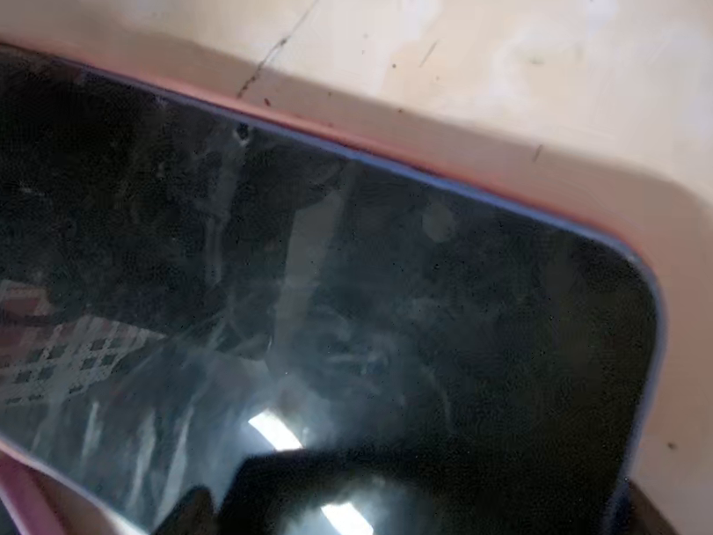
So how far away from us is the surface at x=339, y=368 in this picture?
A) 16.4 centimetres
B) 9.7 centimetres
B) 9.7 centimetres
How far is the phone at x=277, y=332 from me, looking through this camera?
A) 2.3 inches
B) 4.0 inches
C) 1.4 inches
B) 4.0 inches
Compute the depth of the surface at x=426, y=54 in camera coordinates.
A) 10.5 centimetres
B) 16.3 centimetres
A) 10.5 centimetres
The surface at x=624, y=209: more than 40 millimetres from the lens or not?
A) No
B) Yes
B) Yes
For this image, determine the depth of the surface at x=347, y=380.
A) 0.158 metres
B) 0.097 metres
B) 0.097 metres
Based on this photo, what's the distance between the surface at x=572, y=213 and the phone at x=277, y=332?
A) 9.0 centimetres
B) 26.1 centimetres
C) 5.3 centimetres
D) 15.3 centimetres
C) 5.3 centimetres
